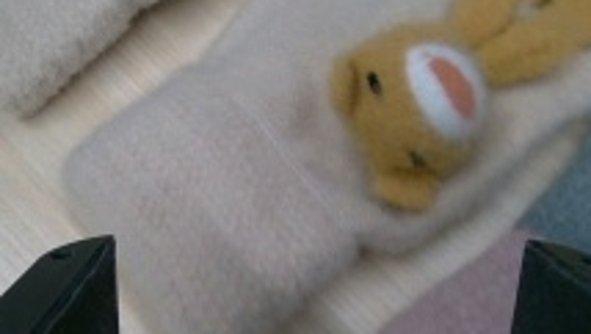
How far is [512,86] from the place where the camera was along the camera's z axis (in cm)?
17.4

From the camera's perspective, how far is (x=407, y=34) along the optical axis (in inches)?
6.12

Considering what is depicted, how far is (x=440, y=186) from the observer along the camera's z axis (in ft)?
0.515

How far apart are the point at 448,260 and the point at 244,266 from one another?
0.055 m

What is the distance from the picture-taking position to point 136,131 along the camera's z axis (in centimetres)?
16.4

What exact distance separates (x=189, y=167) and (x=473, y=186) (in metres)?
0.076

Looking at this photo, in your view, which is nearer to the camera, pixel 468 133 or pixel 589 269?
pixel 589 269

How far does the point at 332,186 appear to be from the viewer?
15.7 cm

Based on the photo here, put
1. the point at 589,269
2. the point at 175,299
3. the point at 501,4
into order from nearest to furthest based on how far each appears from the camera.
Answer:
1. the point at 589,269
2. the point at 175,299
3. the point at 501,4

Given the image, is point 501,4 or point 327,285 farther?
point 501,4

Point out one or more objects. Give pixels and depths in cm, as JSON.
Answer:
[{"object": "bunny glove", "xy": [335, 158], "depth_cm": 16.1}]

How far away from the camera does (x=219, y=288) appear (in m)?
0.145

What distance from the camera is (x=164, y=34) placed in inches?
7.75

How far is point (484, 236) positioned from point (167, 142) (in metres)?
0.089

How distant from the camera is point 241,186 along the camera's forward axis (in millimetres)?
155

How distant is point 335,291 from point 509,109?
2.76 inches

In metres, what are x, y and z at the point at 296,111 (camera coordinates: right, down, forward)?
(0.000, -0.014, 0.165)

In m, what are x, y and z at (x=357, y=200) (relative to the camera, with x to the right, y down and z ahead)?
(0.016, 0.009, 0.155)
